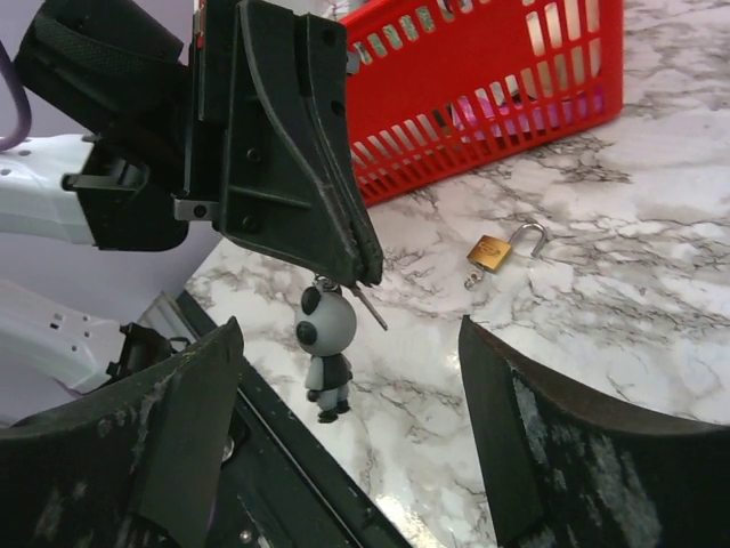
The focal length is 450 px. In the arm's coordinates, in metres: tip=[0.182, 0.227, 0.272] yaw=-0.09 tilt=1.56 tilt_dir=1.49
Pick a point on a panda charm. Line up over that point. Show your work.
Panda charm: pixel (325, 343)
Spot straight below the gripper: (541, 496)
Error right in the image ≈ -0.021 m
Error up in the image ≈ 0.012 m
Image right, in the arm's axes = (cos(yaw), sin(yaw)) = (cos(-0.09), sin(-0.09)) = (0.996, -0.090)
Image up, in the arm's axes = (-sin(yaw), cos(yaw)) = (0.090, 0.996)
Move = error right × image right + error up × image up = -0.021 × (0.996, -0.090) + 0.012 × (0.090, 0.996) = (-0.020, 0.014) m
New position = tip + move = (0.182, 0.227) + (-0.020, 0.014) = (0.162, 0.241) m
Distance to move = √((-0.020)² + 0.014²) = 0.024 m
Lined up already (within 0.02 m)? 0.024 ≥ 0.02, so no
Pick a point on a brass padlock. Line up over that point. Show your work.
Brass padlock: pixel (493, 251)
Spot straight below the gripper: (541, 496)
Error right in the image ≈ 0.011 m (measured in the arm's xy plane; from this camera angle, the point appears left of the landing spot)
Error up in the image ≈ 0.222 m
Image right, in the arm's axes = (cos(yaw), sin(yaw)) = (cos(-0.09), sin(-0.09)) = (0.996, -0.090)
Image up, in the arm's axes = (-sin(yaw), cos(yaw)) = (0.090, 0.996)
Move = error right × image right + error up × image up = 0.011 × (0.996, -0.090) + 0.222 × (0.090, 0.996) = (0.031, 0.220) m
New position = tip + move = (0.182, 0.227) + (0.031, 0.220) = (0.213, 0.447) m
Distance to move = √(0.031² + 0.220²) = 0.222 m
Lined up already (within 0.02 m)? 0.222 ≥ 0.02, so no
